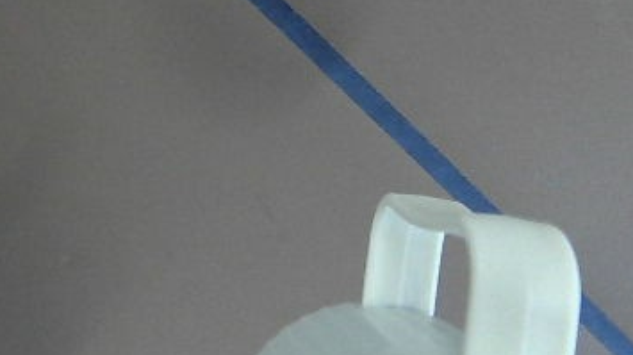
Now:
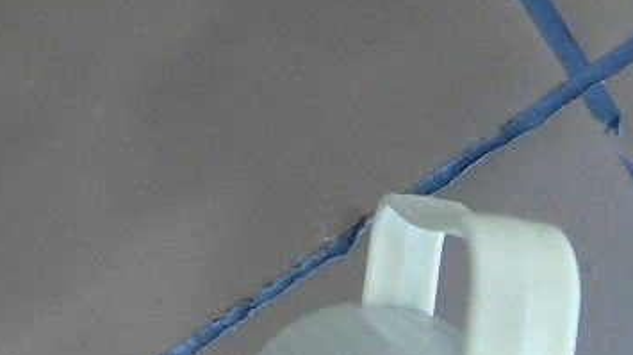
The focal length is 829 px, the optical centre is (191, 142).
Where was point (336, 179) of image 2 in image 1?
out of view
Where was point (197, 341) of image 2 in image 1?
out of view
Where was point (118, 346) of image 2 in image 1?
out of view
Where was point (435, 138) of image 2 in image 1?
out of view
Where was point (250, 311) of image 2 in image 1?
out of view
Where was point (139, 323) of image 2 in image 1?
out of view
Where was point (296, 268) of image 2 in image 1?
out of view
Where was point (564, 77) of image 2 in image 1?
out of view
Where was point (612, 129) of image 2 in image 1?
out of view
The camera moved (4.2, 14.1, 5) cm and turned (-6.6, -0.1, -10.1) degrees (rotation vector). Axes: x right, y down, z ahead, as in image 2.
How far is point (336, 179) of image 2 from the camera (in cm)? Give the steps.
Match in image 1: out of view, so can't triangulate
Estimated depth ~ 35.9 cm
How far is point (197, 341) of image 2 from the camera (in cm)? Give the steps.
Match in image 1: out of view, so can't triangulate
Estimated depth ~ 38.0 cm
